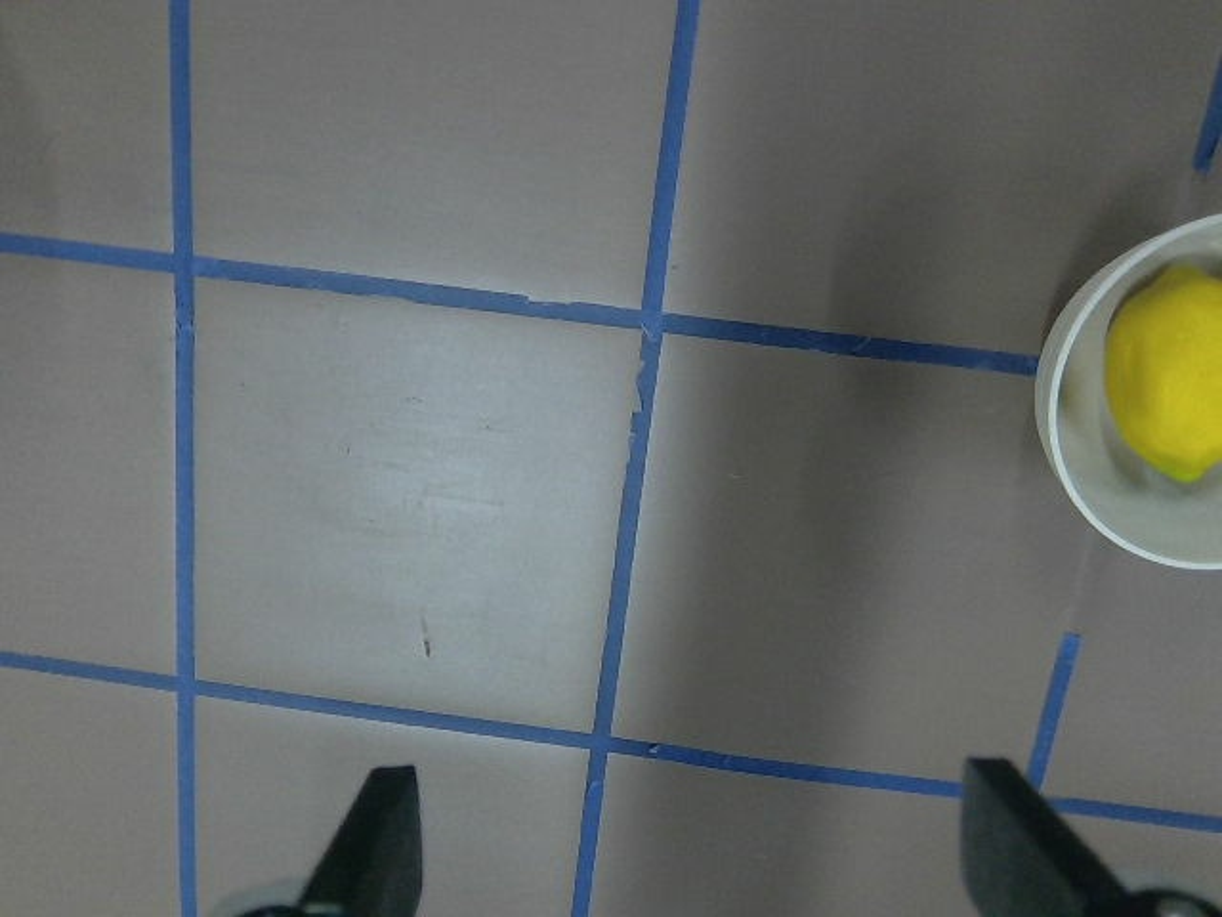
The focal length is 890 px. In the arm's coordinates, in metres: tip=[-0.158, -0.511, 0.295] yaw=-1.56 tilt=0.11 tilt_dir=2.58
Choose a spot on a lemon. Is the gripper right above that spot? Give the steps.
Lemon: pixel (1165, 335)
Going straight down, the gripper lands at: (678, 451)
Offset right in the image ≈ 0.208 m
Offset up in the image ≈ 0.061 m
Image right, in the arm's axes = (cos(yaw), sin(yaw)) = (cos(-1.56), sin(-1.56)) = (0.011, -1.000)
Image up, in the arm's axes = (-sin(yaw), cos(yaw)) = (1.000, 0.011)
Move = offset right × image right + offset up × image up = 0.208 × (0.011, -1.000) + 0.061 × (1.000, 0.011) = (0.063, -0.207) m
New position = tip + move = (-0.158, -0.511) + (0.063, -0.207) = (-0.095, -0.718) m
Length of the move = √(0.063² + (-0.207)²) = 0.216 m
Lined up (within 0.02 m)? 0.216 ≥ 0.02, so no
